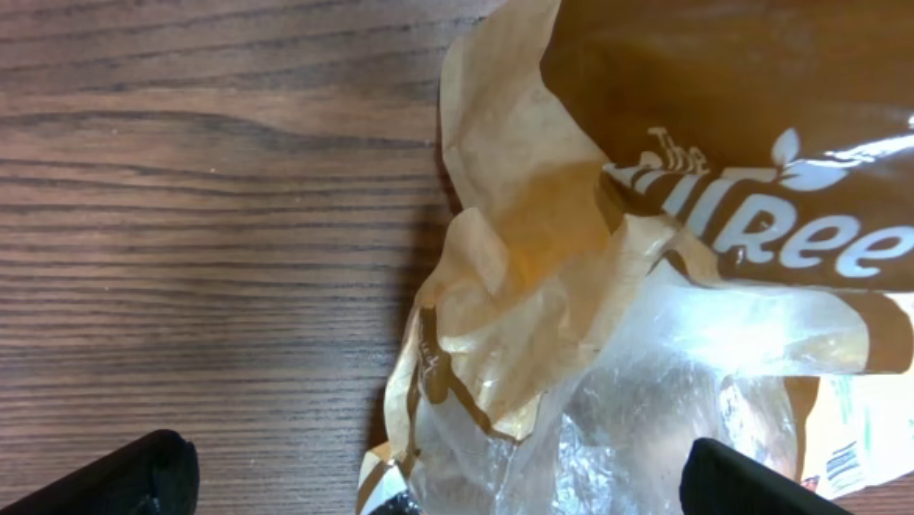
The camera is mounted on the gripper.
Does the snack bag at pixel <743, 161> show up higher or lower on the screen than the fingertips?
higher
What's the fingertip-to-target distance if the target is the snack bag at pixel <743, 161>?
2.8in
